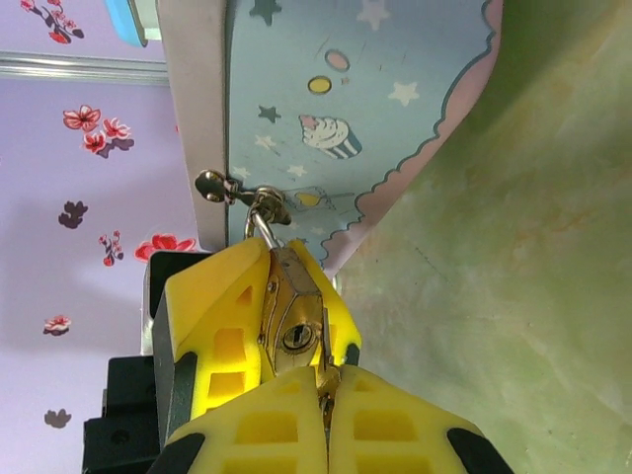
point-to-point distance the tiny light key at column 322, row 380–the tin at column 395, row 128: 2.7 in
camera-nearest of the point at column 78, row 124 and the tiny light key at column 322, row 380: the tiny light key at column 322, row 380
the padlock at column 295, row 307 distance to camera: 3.9 in
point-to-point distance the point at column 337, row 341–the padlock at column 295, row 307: 1.3 in
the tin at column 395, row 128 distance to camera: 4.3 in
